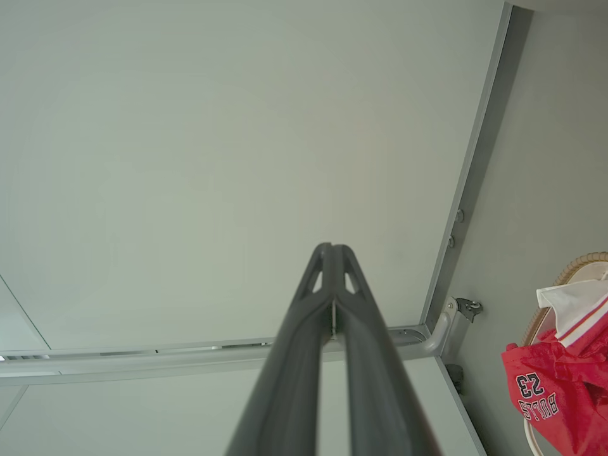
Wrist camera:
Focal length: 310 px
Looking through the camera, the spot at pixel 254,178 is about 74 cm away.
The vector from the spot at pixel 605,260 to the spot at pixel 405,329 has a length of 79 cm.
Looking at the spot at pixel 252,358 and the spot at pixel 267,44, the camera sits closer to the spot at pixel 267,44.
